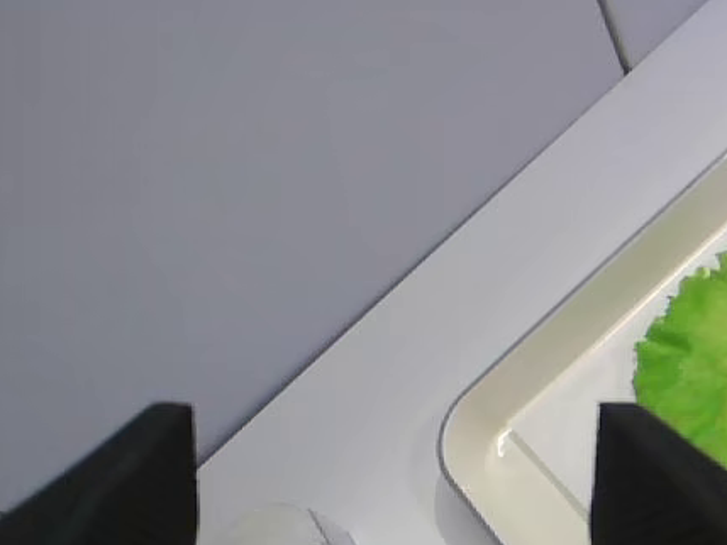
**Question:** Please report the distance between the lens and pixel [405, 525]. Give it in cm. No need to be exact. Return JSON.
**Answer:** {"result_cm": 37}

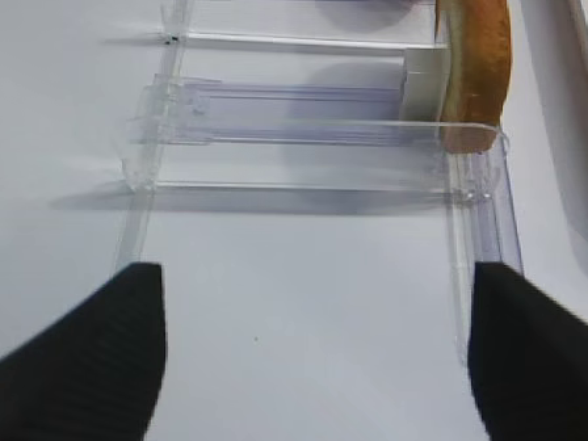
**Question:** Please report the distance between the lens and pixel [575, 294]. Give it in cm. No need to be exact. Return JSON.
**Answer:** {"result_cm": 29}

